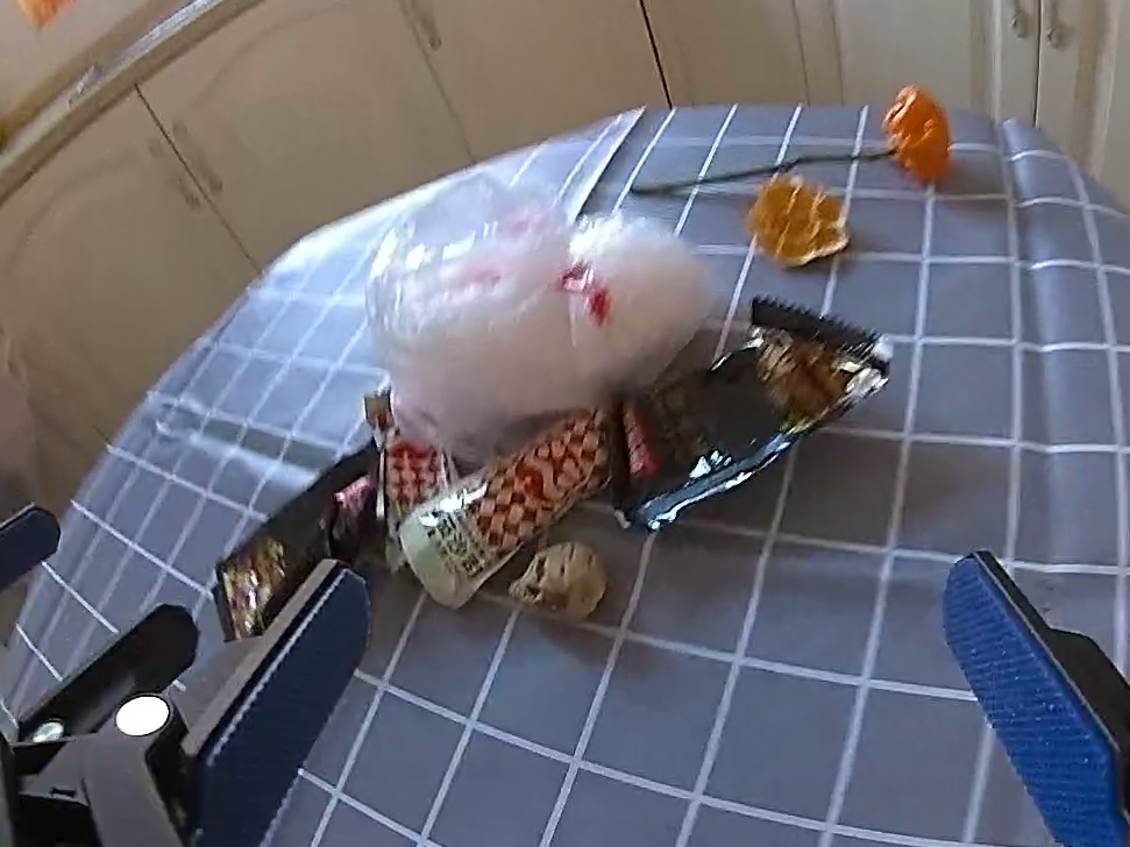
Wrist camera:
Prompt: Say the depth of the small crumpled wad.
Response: 0.191 m, roughly.

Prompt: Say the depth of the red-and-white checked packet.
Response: 0.211 m, roughly.

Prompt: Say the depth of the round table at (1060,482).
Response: 0.180 m, roughly.

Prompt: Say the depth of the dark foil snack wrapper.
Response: 0.212 m, roughly.

